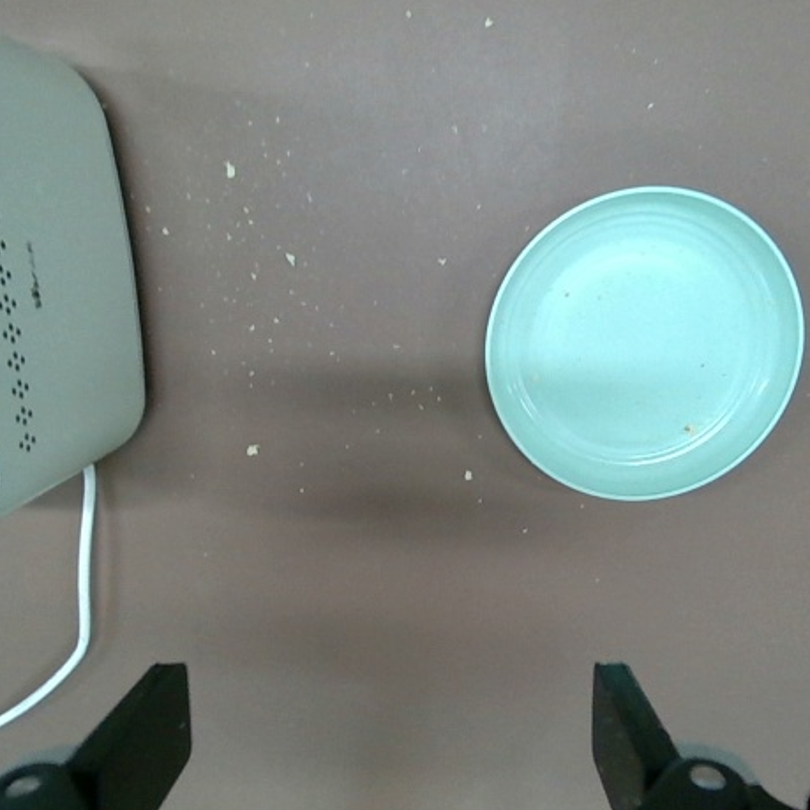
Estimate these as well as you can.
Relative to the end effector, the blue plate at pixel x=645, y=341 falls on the right.
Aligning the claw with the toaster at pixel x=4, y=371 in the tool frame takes 18.6 centimeters left and 7.1 centimeters up.
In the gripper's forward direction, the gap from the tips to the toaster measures 15.1 centimeters.
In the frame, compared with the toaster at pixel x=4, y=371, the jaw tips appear lower.
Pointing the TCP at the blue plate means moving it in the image up.
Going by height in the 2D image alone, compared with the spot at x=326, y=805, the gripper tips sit higher.
